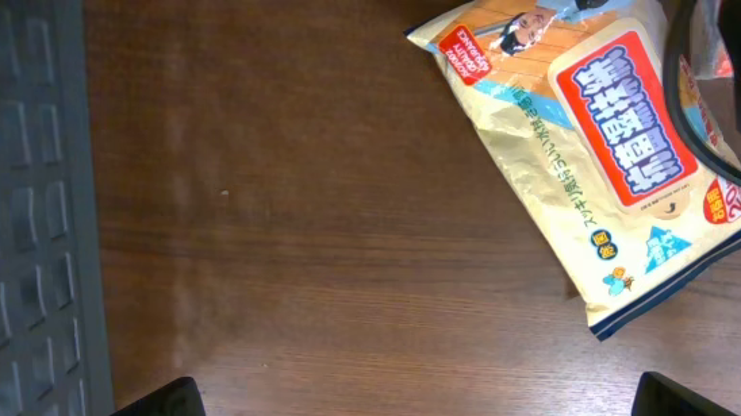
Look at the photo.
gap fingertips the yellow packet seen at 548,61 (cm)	20
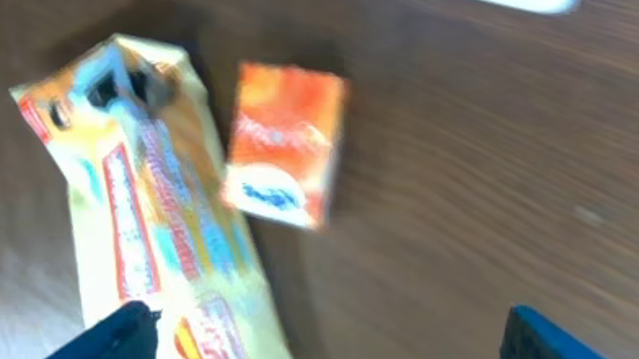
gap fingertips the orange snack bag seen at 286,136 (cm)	17
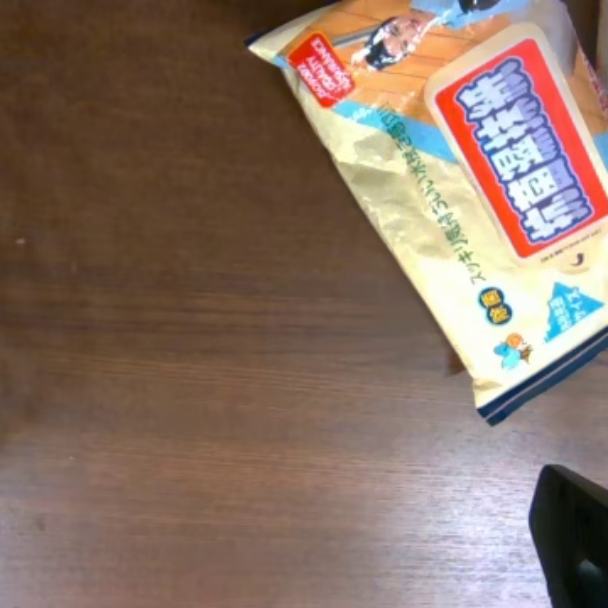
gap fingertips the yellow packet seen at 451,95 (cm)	20
